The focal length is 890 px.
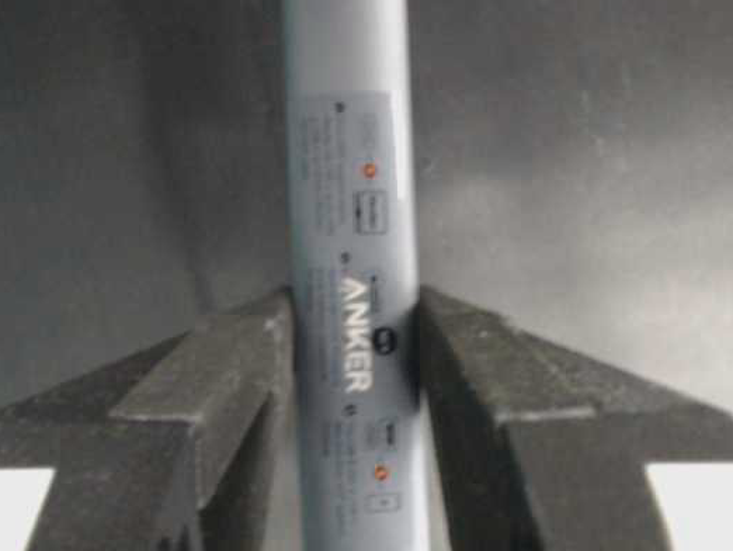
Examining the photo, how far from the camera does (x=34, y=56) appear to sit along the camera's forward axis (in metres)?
0.221

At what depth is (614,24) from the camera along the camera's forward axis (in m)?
0.223

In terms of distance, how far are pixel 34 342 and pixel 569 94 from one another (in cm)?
15.1

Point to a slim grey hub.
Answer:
[346,145]

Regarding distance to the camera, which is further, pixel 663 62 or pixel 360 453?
pixel 663 62

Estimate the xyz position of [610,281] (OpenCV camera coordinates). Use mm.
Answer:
(62, 2, 230)

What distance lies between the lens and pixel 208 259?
227 mm

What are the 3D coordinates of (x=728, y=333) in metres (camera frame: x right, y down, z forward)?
(0.093, 0.015, 0.230)

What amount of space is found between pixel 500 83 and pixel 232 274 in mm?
83

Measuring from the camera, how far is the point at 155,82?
0.222 metres

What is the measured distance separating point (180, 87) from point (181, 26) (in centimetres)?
1.5

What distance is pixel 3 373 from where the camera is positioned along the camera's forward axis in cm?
23.2

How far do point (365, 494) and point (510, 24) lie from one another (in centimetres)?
13.3

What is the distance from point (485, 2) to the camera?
0.733 feet

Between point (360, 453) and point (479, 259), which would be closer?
point (360, 453)

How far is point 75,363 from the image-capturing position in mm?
231

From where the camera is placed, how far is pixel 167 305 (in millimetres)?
228
